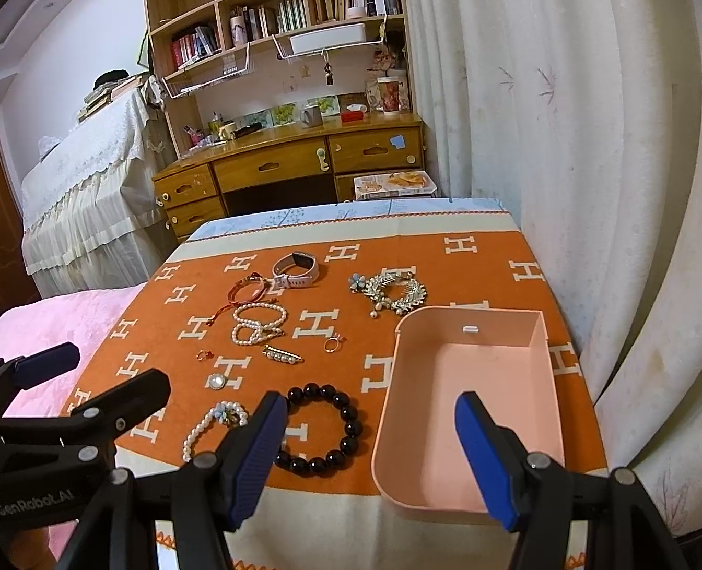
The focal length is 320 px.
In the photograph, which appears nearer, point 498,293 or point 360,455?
point 360,455

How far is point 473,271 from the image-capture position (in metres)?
0.389

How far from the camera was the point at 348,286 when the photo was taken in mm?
405

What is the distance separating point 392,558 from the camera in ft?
0.515

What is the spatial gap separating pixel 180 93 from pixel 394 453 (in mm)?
1667

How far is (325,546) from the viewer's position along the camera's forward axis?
0.559ft

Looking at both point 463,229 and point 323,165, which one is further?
point 323,165

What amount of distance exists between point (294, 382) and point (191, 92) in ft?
5.147

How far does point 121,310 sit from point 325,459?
785mm

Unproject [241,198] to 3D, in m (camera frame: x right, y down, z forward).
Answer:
(-0.480, -0.384, 1.305)

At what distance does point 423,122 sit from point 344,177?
36.8cm

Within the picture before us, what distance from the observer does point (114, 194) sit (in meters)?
1.154

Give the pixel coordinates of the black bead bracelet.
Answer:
(319, 436)

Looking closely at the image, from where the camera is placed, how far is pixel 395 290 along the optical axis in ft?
1.259

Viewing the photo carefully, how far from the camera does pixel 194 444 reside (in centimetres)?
25.4

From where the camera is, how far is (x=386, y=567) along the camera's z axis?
0.152 metres

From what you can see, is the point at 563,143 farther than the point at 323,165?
No

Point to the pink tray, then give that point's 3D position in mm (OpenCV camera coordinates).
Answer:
(430, 415), at (65, 107, 243)

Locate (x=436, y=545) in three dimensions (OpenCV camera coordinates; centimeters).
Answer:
(5.6, 17.7, 15.9)
